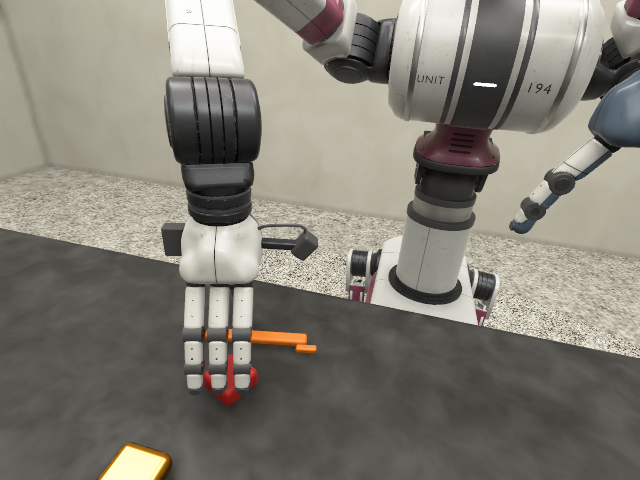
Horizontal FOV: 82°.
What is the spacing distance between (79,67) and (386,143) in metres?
2.385

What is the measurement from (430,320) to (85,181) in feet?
10.866

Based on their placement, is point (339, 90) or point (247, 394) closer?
point (247, 394)

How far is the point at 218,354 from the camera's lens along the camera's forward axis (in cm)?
35.0

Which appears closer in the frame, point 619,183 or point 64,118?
point 619,183

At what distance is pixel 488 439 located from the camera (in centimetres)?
37.1

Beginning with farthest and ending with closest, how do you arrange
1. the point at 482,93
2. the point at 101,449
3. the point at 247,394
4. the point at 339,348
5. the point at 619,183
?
the point at 619,183 > the point at 482,93 > the point at 339,348 > the point at 247,394 > the point at 101,449

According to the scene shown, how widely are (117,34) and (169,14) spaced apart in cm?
290.9

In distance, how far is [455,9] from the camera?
22.82 inches

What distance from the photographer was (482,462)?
1.148 feet

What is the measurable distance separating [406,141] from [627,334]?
1566mm

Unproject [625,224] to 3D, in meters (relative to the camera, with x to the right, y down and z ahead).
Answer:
(1.929, -0.098, 2.317)

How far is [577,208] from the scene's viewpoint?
234.5cm

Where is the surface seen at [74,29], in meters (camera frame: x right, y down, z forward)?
(-1.777, -1.524, 2.657)

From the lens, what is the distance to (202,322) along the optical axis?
1.154ft

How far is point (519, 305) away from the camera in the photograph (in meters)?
1.873

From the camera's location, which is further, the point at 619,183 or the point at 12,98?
the point at 12,98

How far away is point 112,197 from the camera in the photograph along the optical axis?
2.771 m

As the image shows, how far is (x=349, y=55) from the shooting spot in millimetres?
668

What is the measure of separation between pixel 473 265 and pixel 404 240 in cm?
145.3

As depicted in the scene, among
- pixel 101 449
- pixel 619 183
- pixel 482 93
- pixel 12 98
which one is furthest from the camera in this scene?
pixel 12 98

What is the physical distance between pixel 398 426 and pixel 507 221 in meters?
2.450

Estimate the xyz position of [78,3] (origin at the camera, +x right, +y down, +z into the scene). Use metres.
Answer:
(-1.687, -1.652, 2.563)
